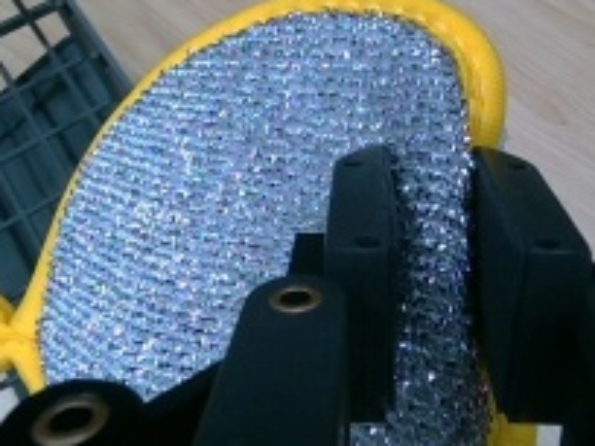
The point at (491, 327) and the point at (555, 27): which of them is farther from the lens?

The point at (555, 27).

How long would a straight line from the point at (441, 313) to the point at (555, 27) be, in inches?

10.8 inches.

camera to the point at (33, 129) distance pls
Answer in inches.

11.0 inches.

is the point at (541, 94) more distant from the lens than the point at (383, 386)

Yes.

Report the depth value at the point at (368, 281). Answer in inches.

3.0 inches.

